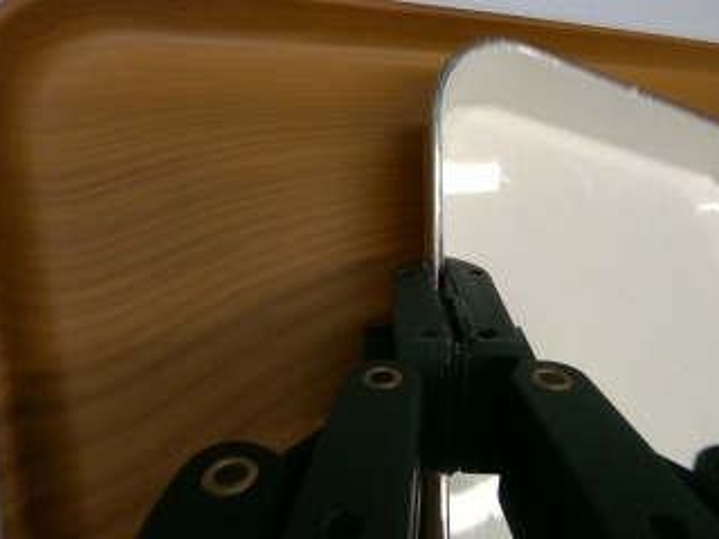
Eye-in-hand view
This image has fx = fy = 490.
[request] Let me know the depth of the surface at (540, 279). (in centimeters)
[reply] I'd estimate 13.6 centimeters.
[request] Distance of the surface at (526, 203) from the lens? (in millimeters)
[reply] The surface at (526, 203) sits about 148 millimeters away.
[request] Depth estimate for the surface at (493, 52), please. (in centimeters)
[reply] I'd say 13.3 centimeters.
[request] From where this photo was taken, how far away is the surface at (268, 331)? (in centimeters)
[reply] It's 11.2 centimeters away.
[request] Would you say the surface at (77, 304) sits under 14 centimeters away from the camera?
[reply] Yes.
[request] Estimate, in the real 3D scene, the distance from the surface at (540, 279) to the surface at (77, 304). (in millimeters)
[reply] Roughly 113 millimeters in a straight line.
